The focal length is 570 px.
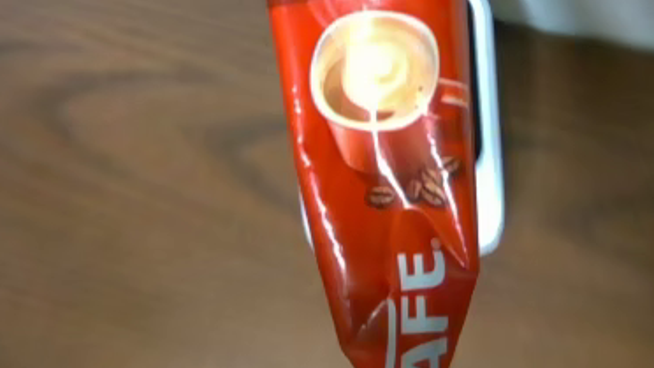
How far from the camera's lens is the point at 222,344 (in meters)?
0.310

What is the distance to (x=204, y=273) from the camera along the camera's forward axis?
0.323 m

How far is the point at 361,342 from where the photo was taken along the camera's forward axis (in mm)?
73

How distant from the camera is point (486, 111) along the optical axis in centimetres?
24.4

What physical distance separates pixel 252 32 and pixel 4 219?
7.12 inches

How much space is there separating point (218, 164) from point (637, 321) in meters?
0.244

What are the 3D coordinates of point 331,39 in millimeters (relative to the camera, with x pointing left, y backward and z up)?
(-1, -68, 17)

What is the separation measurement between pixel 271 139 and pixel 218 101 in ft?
0.136

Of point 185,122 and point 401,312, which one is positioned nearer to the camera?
point 401,312

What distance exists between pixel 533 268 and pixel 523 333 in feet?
0.113

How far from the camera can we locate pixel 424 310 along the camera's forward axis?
7.1cm

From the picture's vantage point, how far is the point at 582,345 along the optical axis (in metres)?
0.273

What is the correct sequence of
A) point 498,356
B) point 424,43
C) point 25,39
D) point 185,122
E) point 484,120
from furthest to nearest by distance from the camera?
point 25,39, point 185,122, point 498,356, point 484,120, point 424,43

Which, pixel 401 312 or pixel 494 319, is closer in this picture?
pixel 401 312

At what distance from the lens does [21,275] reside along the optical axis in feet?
1.125

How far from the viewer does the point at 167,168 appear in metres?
0.345

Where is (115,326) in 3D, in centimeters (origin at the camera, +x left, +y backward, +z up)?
(11.4, -32.4, -7.8)

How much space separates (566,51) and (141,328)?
284 millimetres

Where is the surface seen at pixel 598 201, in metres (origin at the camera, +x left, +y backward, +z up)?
(-0.146, -0.291, -0.009)

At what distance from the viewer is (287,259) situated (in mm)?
316

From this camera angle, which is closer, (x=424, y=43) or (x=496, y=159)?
(x=424, y=43)

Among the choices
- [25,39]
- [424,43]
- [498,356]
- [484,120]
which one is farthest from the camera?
[25,39]

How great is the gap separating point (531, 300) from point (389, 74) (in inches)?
9.81
